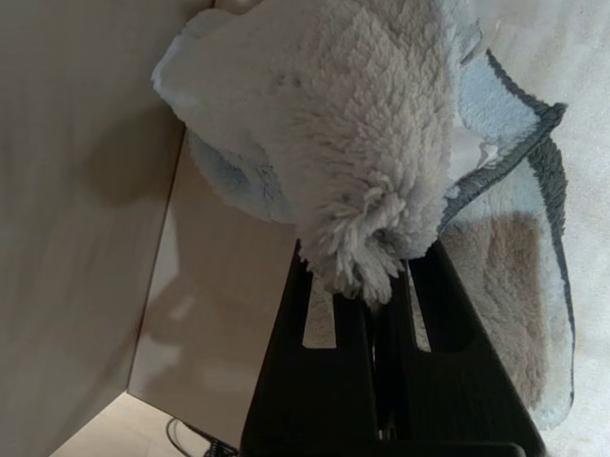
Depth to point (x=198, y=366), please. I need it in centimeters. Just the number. 23.0
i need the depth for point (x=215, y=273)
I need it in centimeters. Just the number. 21.7
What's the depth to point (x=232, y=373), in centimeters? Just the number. 22.6
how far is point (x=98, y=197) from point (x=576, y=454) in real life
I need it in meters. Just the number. 0.190
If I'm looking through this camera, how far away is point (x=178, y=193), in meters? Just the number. 0.213
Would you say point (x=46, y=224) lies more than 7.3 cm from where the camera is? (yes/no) Yes.
